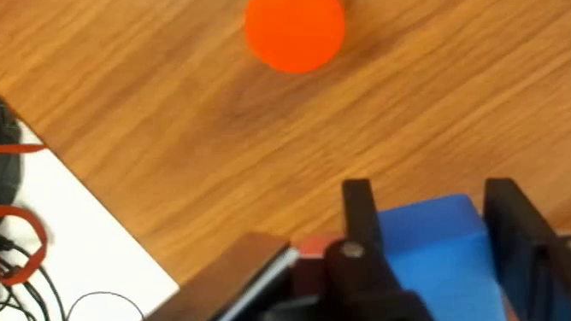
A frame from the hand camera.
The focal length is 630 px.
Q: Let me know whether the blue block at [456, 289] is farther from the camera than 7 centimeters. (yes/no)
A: yes
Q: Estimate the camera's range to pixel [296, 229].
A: Close to 28 centimeters.
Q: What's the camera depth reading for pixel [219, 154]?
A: Maybe 28 centimeters.
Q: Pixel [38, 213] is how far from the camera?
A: Depth: 118 centimeters.
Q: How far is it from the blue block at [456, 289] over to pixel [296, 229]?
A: ~14 centimeters
